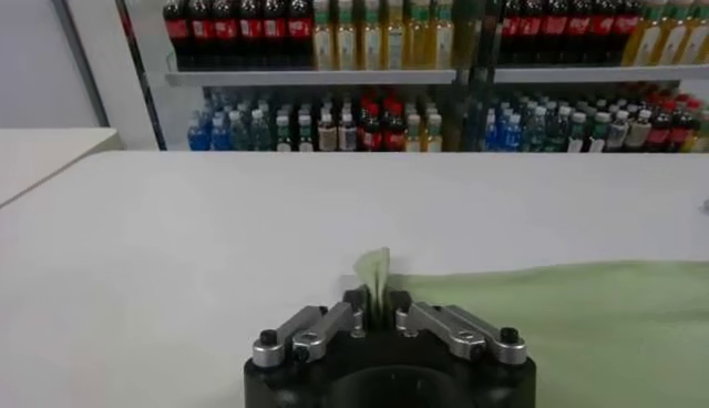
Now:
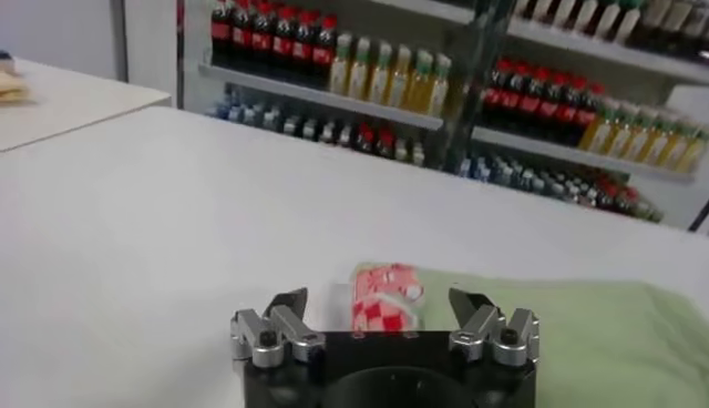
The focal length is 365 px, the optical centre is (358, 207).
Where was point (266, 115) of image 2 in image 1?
[254, 113]
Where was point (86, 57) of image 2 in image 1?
[53, 94]
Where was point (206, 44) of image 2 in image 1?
[167, 49]
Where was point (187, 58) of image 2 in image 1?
[149, 70]
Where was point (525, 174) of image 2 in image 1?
[561, 110]
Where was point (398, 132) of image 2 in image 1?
[406, 95]
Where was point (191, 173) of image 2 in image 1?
[138, 269]
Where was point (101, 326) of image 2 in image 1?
out of view
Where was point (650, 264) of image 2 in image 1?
out of view
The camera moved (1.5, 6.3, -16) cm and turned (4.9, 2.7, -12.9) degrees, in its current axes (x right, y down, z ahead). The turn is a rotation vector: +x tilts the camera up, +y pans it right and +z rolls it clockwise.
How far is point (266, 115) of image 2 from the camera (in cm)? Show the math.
In image 1: (254, 113)
Lens distortion: small
Without the rotation = (254, 113) rotated by (-4.9, -2.7, 12.9) degrees = (258, 122)
Parallax in x = 258 - 266 = -8 px, too small to triangulate
Depth by eye ≈ 136.3 cm
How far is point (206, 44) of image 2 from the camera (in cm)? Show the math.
In image 1: (167, 49)
Lens distortion: small
Without the rotation = (167, 49) rotated by (-4.9, -2.7, 12.9) degrees = (189, 42)
Parallax in x = 189 - 206 = -17 px
Pixels from centre = 189 - 358 = -169 px
Depth = (focal length · move right - pixels from centre · move ahead) / parallax = (365 · 1.5 - (-169) · (-16)) / (-17) = (547.5 - 2704) / (-17) = -2156.5 / (-17) = 126.9 cm
